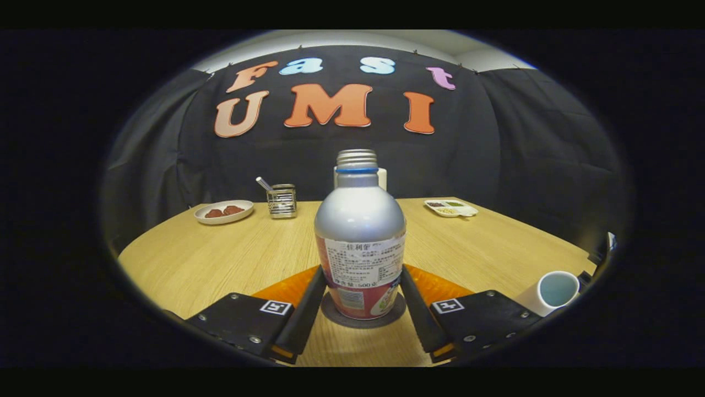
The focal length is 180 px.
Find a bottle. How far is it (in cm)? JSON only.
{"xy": [361, 242], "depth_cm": 9.9}
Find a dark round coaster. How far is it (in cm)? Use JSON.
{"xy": [336, 315], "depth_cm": 13.7}
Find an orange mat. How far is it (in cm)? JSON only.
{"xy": [440, 286], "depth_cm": 9.6}
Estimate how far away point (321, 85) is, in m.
0.536
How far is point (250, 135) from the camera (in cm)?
57.2
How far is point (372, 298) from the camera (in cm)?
11.3
